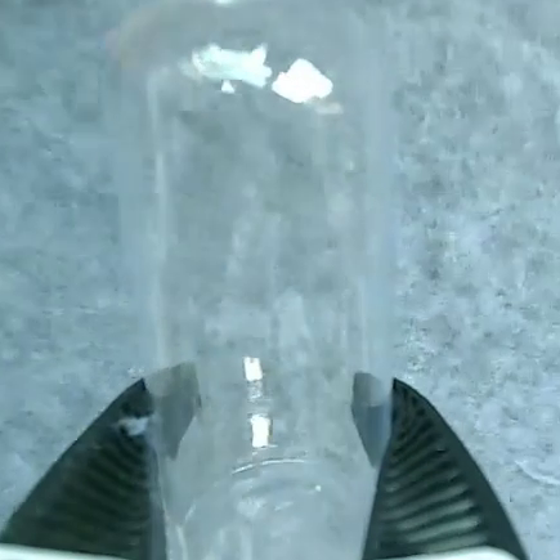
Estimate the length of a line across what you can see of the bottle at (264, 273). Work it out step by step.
True size ≈ 6.7 cm
Opposite edges: (133, 281), (392, 266)
Size in pixels = sqrt((392 - 133)^2 + (281 - 266)^2) = 259 px
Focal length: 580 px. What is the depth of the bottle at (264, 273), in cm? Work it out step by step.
Depth = focal length * true size / size in pixels = 580 * 6.7 / 259 = 15.0 cm
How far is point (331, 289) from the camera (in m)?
0.150
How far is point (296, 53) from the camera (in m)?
0.135
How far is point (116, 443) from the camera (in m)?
0.098
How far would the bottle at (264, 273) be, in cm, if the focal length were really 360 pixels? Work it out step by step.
Depth = focal length * true size / size in pixels = 360 * 6.7 / 259 = 9.3 cm
